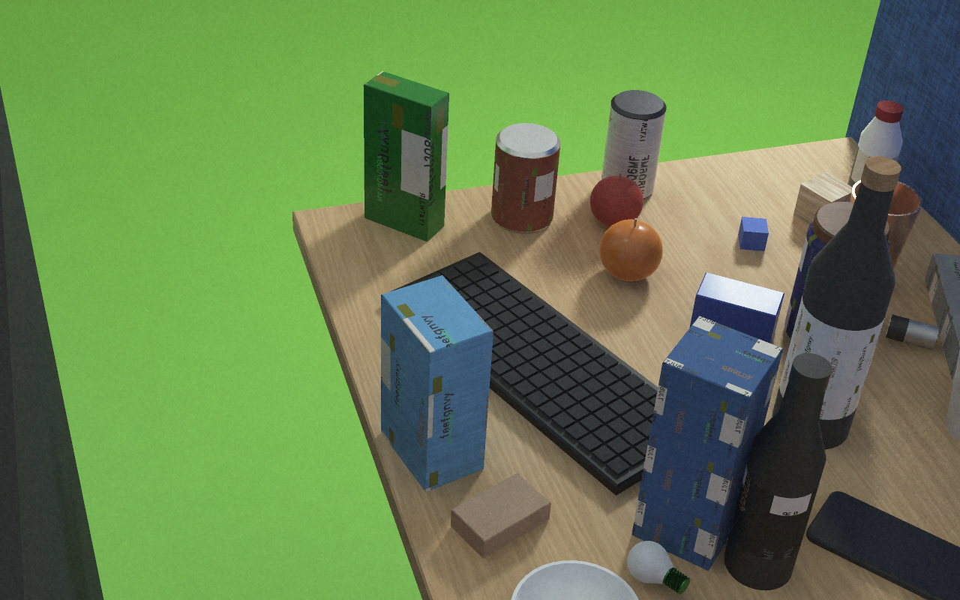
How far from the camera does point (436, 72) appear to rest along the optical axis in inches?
140.04

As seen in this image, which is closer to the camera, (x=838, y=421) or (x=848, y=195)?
(x=838, y=421)

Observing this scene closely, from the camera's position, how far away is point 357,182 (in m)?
3.108

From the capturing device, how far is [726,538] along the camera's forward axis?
1.156 metres

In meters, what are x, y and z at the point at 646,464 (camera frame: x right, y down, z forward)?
(0.141, 0.140, 1.106)

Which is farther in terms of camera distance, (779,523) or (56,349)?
(56,349)

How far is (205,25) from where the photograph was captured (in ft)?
12.160

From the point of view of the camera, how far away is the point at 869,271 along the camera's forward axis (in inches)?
44.91

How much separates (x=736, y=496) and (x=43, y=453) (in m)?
0.603

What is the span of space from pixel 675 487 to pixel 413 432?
240 mm

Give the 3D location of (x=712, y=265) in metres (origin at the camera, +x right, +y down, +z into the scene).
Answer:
(0.267, -0.039, 1.491)

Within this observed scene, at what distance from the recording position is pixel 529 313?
1.382m

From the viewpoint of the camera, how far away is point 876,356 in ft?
4.519

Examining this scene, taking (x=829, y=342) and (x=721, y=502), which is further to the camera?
(x=829, y=342)

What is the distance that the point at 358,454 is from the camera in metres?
2.394

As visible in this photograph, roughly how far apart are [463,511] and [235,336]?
1.576 m

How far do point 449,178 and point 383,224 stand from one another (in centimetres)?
163.6
